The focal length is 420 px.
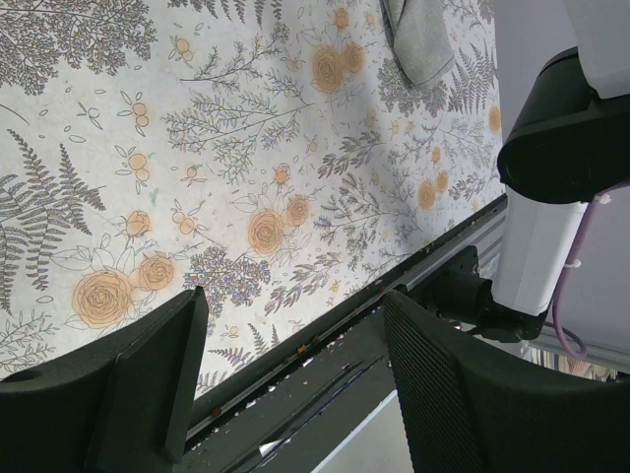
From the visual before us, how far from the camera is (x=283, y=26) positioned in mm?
374

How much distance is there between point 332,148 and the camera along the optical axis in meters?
0.430

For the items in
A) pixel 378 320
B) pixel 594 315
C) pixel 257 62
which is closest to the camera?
pixel 257 62

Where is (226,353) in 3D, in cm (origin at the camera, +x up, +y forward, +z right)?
(-10.1, 36.3, -7.7)

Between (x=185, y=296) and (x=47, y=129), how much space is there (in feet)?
0.646

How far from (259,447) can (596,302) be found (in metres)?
0.676

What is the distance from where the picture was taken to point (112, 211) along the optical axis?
0.943 ft

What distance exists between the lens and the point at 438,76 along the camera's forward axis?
49.0 cm

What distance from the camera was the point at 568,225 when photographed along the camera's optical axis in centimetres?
33.7

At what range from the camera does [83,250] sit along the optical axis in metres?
0.276

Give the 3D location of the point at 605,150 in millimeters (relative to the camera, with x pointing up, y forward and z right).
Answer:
(50, 251, 168)

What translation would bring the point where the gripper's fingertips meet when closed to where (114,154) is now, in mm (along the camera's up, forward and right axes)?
(77, 137, -130)

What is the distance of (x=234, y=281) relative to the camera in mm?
363

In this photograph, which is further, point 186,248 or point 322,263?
point 322,263

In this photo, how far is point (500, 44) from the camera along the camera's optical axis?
25.81 inches

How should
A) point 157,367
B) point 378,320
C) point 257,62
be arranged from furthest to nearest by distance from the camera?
1. point 378,320
2. point 257,62
3. point 157,367

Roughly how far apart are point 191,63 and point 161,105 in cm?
4.2

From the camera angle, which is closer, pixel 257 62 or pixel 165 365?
pixel 165 365

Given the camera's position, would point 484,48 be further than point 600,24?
Yes

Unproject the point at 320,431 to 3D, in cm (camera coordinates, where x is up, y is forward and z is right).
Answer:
(-20.7, 44.9, 0.5)

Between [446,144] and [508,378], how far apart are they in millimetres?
548

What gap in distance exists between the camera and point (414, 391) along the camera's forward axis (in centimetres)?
10.9

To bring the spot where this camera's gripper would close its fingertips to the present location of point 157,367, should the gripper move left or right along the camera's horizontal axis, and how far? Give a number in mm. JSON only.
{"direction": "left", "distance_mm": 29}

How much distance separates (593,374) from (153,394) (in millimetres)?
1159

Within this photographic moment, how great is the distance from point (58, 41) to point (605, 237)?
804mm

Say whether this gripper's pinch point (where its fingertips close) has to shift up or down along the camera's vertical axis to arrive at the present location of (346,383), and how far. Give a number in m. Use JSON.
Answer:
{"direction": "down", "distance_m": 0.145}

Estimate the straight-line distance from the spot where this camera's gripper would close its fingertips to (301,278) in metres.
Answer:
0.268
